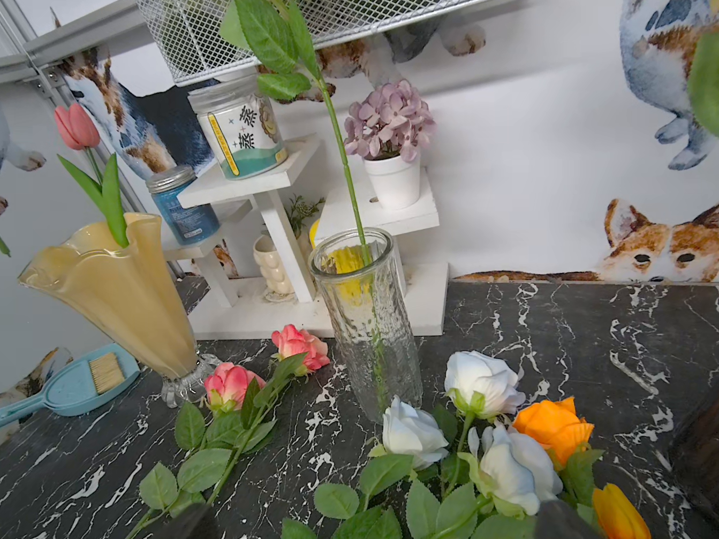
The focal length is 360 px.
Q1. After applying np.flipud to the image, which would appear higher, the creamy-yellow vase @ <112, 281> or the orange tulip @ <626, 529>?
A1. the orange tulip

Q2. Suppose someone nudged the orange tulip @ <626, 529> farther from the gripper. In the camera's view, would it shift right or left?
A2. right

Q3. Suppose a haze effect is added that grows stronger toward the bottom of the picture; which of the creamy-yellow vase @ <112, 281> or the orange tulip @ <626, 529> looks hazier?
A3. the orange tulip

Q4. Spin the picture a full turn in its own plane. Which side of the creamy-yellow vase @ <112, 281> is the orange tulip @ <626, 529> on then, left or right?
A4. right

